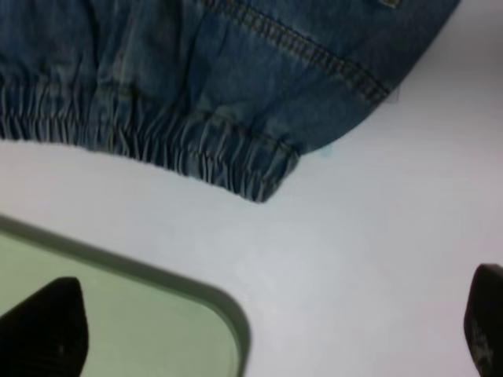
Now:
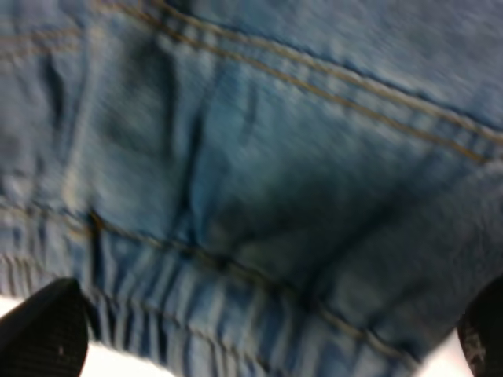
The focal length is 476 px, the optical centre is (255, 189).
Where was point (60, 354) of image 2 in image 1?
on the gripper
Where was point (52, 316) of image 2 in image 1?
on the gripper
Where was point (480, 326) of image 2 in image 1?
on the gripper
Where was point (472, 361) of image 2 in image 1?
on the gripper
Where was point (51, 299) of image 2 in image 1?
on the gripper
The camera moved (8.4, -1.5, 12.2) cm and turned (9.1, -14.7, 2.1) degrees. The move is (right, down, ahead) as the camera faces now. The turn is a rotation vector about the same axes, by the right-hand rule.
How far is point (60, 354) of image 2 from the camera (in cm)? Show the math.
Match in image 1: it moves with the camera, so can't triangulate
Depth by eye ~ 11.3 cm
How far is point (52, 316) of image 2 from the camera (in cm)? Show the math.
Match in image 1: it moves with the camera, so can't triangulate
Depth by eye ~ 10.9 cm
